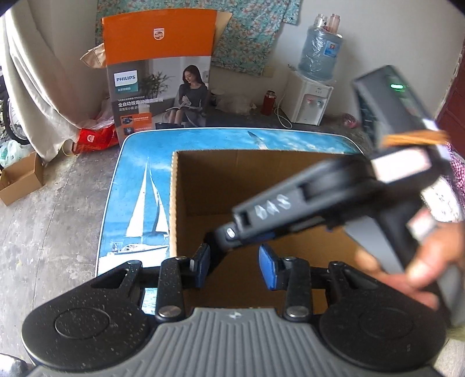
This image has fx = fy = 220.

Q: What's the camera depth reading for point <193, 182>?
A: 26.4 cm
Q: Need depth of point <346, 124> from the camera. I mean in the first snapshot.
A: 171.7 cm
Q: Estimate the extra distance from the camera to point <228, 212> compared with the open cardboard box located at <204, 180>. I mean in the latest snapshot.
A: 5.3 cm
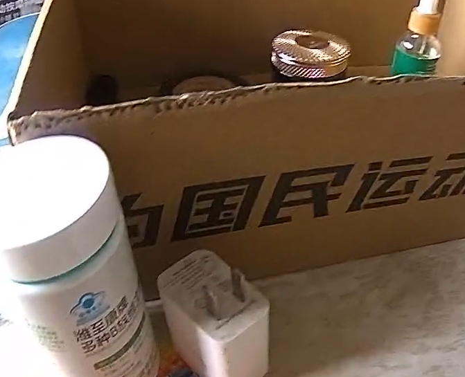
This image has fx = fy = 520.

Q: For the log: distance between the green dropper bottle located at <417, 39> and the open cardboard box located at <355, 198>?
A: 17.5 cm
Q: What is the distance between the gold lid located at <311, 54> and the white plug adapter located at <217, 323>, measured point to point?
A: 23.5 cm
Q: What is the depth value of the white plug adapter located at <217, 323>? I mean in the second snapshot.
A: 19.0 cm
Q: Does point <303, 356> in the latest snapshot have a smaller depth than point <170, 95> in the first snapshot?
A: yes
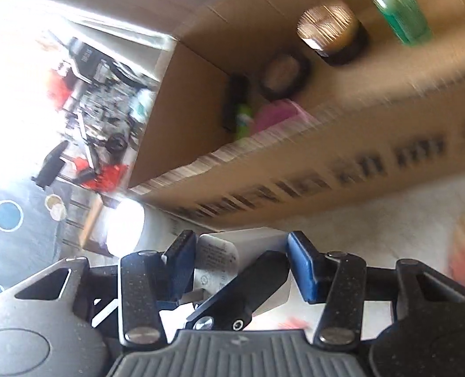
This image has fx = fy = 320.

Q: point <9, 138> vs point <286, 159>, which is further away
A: point <9, 138>
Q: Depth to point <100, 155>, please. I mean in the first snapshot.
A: 103.8 cm
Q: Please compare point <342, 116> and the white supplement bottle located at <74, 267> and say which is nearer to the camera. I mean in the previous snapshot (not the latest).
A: the white supplement bottle located at <74, 267>
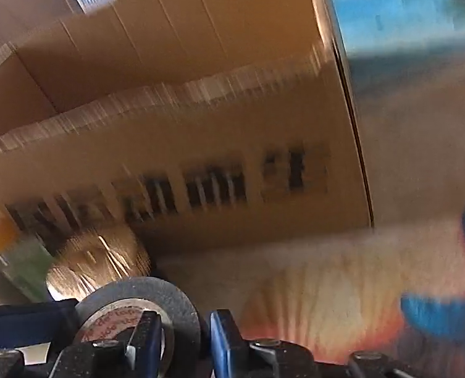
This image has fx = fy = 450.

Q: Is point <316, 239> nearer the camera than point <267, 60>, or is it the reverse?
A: point <316, 239>
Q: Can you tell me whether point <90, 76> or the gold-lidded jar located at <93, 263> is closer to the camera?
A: the gold-lidded jar located at <93, 263>
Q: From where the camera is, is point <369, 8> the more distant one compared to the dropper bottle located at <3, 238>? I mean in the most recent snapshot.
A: yes
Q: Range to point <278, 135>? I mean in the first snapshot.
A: 49.9 cm
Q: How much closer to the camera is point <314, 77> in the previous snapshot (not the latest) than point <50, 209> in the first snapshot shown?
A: 45.6 cm
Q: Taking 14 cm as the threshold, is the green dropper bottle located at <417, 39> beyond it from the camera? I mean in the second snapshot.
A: yes
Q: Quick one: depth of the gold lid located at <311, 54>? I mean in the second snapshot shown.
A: 36.3 cm
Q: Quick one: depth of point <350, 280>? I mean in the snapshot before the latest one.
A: 8.5 cm
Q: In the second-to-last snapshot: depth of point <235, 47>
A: 36.9 cm
